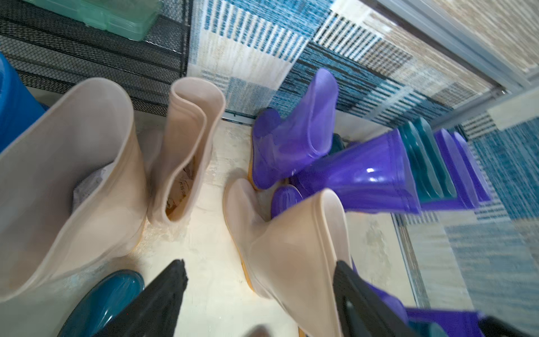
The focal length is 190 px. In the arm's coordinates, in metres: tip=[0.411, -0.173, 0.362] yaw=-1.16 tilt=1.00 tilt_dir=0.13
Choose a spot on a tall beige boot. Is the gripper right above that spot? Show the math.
Tall beige boot: pixel (70, 141)
Where the gripper would land: (190, 268)
Offset right in the image ≈ -0.153 m
Offset up in the image ≈ 0.106 m
Image right, in the arm's axes = (cos(yaw), sin(yaw)) = (cos(-1.16), sin(-1.16)) = (0.399, -0.917)
Image up, in the arm's axes = (-sin(yaw), cos(yaw)) = (0.917, 0.399)
Move = offset right · image right + offset up · image up = -0.153 · (0.399, -0.917) + 0.106 · (0.917, 0.399) = (0.036, 0.183) m
Goal = tip + move = (0.411, -0.173) + (0.036, 0.183) = (0.447, 0.010) m
Length of the move = √(0.036² + 0.183²) = 0.187 m
Lined up (within 0.02 m)? 0.187 ≥ 0.02, so no
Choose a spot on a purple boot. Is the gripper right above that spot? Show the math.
Purple boot: pixel (290, 142)
Where the gripper would land: (190, 268)
Offset right in the image ≈ 0.104 m
Offset up in the image ≈ 0.169 m
Image right, in the arm's axes = (cos(yaw), sin(yaw)) = (cos(-1.16), sin(-1.16)) = (0.399, -0.917)
Image up, in the arm's axes = (-sin(yaw), cos(yaw)) = (0.917, 0.399)
Move = offset right · image right + offset up · image up = 0.104 · (0.399, -0.917) + 0.169 · (0.917, 0.399) = (0.196, -0.028) m
Goal = tip + move = (0.411, -0.173) + (0.196, -0.028) = (0.607, -0.201) m
Length of the move = √(0.196² + (-0.028)²) = 0.198 m
Lined up (within 0.02 m)? 0.198 ≥ 0.02, so no
